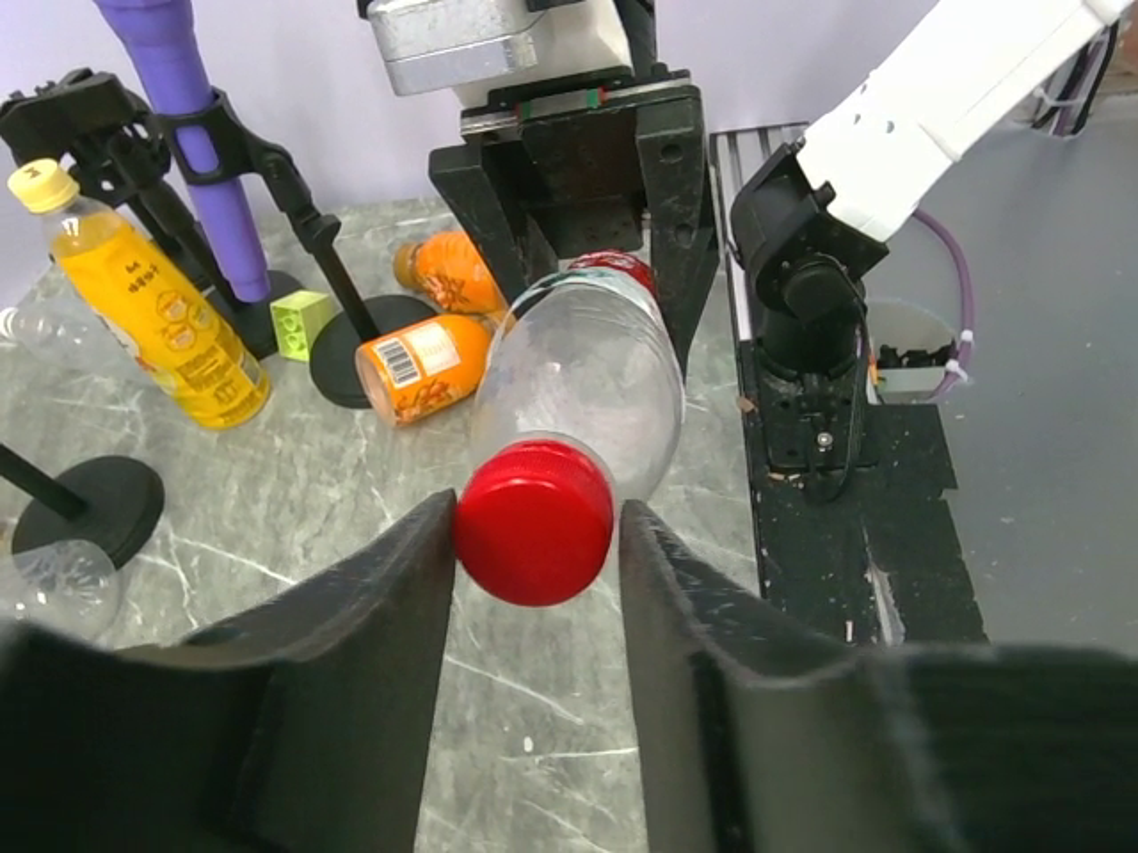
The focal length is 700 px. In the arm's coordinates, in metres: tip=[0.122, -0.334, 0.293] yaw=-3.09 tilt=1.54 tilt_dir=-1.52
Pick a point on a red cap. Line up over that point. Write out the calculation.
Red cap: pixel (536, 521)
Spot straight below the gripper: (539, 513)
Error right in the image ≈ 0.002 m
Error up in the image ≈ -0.010 m
Image right, in the arm's axes = (cos(yaw), sin(yaw)) = (cos(-3.09), sin(-3.09)) = (-0.999, -0.052)
Image up, in the arm's axes = (-sin(yaw), cos(yaw)) = (0.052, -0.999)
Move = error right · image right + error up · image up = 0.002 · (-0.999, -0.052) + (-0.010) · (0.052, -0.999) = (-0.003, 0.010) m
New position = tip + move = (0.122, -0.334) + (-0.003, 0.010) = (0.119, -0.324) m
Distance to move = √((-0.003)² + 0.010²) = 0.010 m
Already lined up (within 0.02 m)? 0.010 < 0.02, so yes
